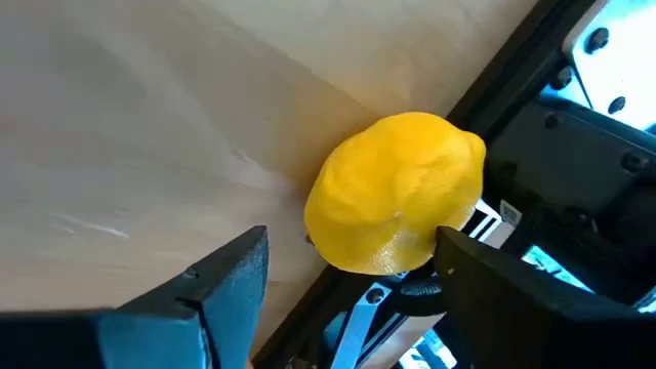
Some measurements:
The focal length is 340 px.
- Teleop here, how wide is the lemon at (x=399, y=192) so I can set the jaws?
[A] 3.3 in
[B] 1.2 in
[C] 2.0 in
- C
